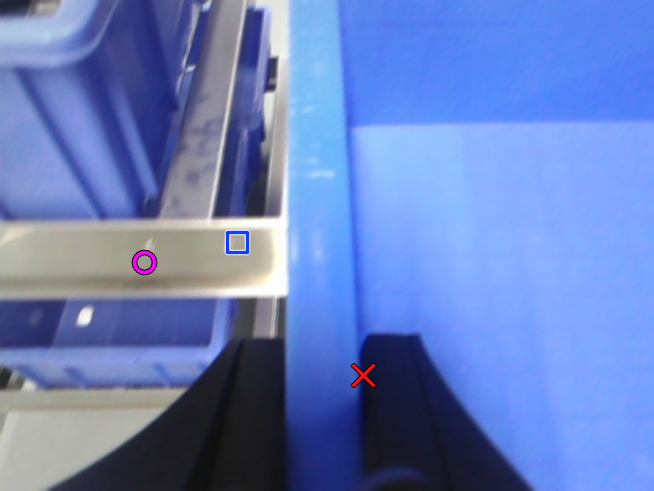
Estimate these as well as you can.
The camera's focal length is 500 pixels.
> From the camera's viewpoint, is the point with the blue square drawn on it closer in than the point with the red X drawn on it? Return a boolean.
false
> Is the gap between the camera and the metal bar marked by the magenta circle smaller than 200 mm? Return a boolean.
false
